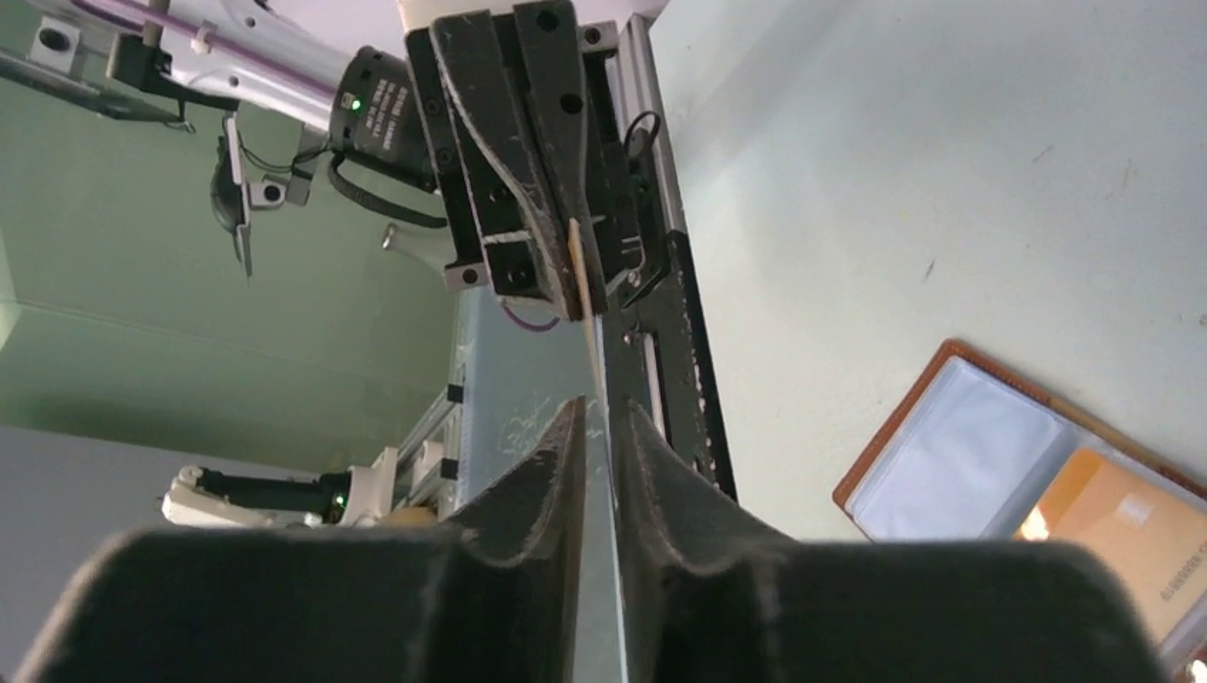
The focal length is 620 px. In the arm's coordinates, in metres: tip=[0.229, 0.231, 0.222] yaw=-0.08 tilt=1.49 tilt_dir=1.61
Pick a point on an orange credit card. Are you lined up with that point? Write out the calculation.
Orange credit card: pixel (1103, 511)
Spot straight below the gripper: (1014, 527)
Offset right in the image ≈ 0.033 m
Offset up in the image ≈ -0.002 m
Image right, in the arm's axes = (cos(yaw), sin(yaw)) = (cos(-0.08), sin(-0.08)) = (0.997, -0.080)
Image up, in the arm's axes = (-sin(yaw), cos(yaw)) = (0.080, 0.997)
Move = offset right · image right + offset up · image up = 0.033 · (0.997, -0.080) + (-0.002) · (0.080, 0.997) = (0.033, -0.005) m
Goal = tip + move = (0.229, 0.231) + (0.033, -0.005) = (0.262, 0.226) m
Length of the move = √(0.033² + (-0.005)²) = 0.033 m
Lined up (within 0.02 m)? 0.033 ≥ 0.02, so no
